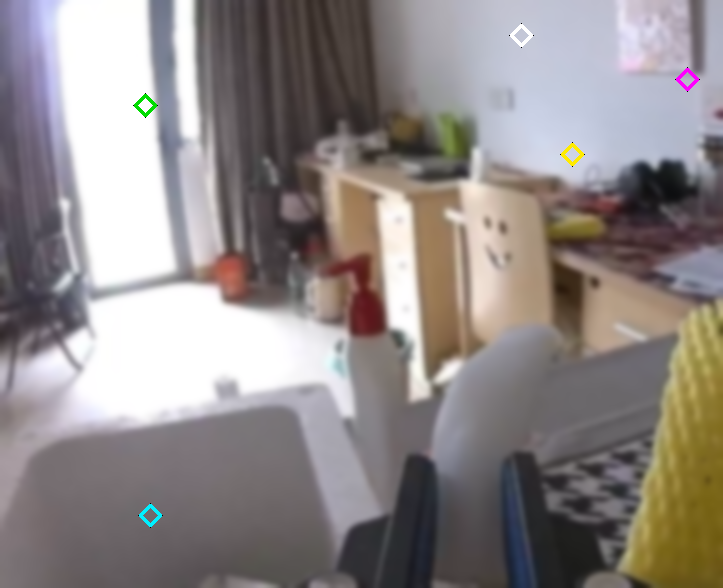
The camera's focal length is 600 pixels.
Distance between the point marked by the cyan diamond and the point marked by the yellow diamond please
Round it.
1.9 m
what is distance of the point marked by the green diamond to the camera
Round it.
3.6 m
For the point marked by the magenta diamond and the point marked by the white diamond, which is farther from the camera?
the point marked by the white diamond
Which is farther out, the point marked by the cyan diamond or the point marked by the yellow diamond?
the point marked by the yellow diamond
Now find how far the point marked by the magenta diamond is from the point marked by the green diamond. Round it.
3.3 m
